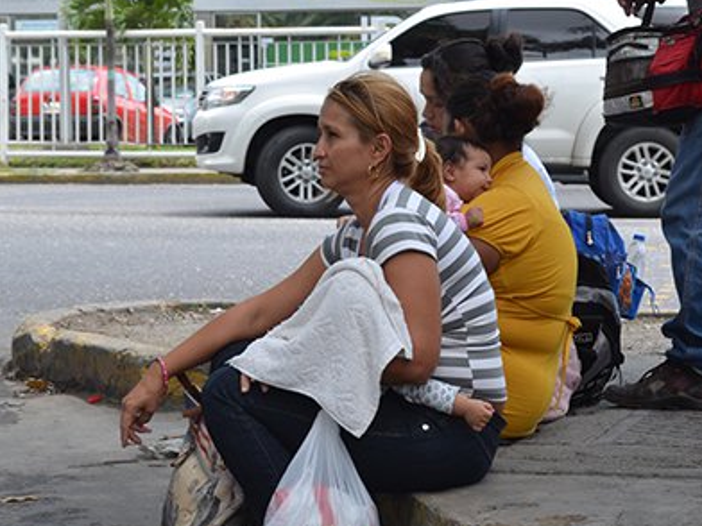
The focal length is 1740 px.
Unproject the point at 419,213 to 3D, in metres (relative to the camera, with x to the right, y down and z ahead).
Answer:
(0.16, -0.11, 4.04)

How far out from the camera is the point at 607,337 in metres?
5.42

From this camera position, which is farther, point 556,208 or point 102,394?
point 102,394

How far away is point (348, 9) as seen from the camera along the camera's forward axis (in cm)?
3342

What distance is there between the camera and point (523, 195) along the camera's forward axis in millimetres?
4833

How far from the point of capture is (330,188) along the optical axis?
13.7ft

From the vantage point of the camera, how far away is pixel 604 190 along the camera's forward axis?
45.0 feet

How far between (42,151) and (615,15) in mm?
8745

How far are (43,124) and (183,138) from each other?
1.65m

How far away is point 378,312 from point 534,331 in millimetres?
983

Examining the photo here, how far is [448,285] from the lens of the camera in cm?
412

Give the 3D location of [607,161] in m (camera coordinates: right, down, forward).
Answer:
(2.03, -0.80, 13.69)

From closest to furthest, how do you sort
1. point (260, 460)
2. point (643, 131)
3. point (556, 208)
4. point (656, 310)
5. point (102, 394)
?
1. point (260, 460)
2. point (556, 208)
3. point (102, 394)
4. point (656, 310)
5. point (643, 131)

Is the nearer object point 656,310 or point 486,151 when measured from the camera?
point 486,151

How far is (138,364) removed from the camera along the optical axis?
20.7 ft

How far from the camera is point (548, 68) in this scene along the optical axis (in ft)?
45.8

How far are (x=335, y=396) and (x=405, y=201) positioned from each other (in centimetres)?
52

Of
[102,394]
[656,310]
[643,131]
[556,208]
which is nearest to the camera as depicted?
[556,208]

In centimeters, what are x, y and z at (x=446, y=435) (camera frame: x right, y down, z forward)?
(22, 39, 394)

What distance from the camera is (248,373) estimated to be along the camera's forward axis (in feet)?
12.7

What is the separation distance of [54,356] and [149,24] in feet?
56.8

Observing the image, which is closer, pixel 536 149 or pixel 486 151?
pixel 486 151

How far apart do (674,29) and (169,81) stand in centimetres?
1478
